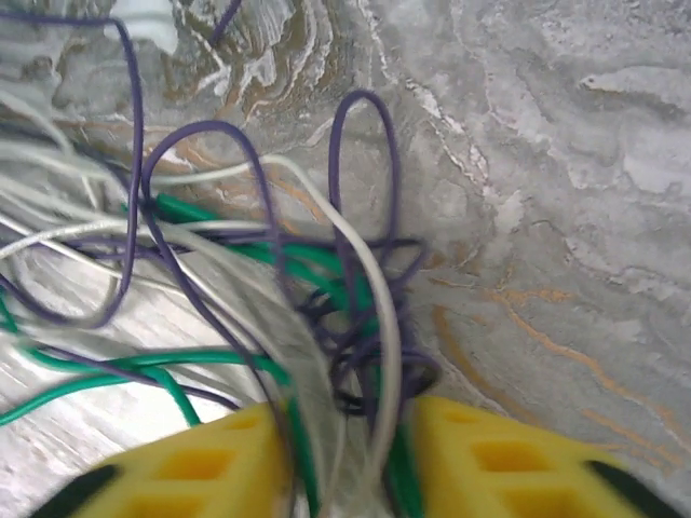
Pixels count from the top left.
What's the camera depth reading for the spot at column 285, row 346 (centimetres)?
10.4 centimeters.
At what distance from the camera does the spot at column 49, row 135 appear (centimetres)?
11.3 centimeters.
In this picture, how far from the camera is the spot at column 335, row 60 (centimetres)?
10.1 centimeters.
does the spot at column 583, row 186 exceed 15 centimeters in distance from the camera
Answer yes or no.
No.
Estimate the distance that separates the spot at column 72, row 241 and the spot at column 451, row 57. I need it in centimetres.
10.8 centimeters.
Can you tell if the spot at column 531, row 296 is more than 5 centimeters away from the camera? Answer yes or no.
Yes.
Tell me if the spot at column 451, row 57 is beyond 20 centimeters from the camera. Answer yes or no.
No.
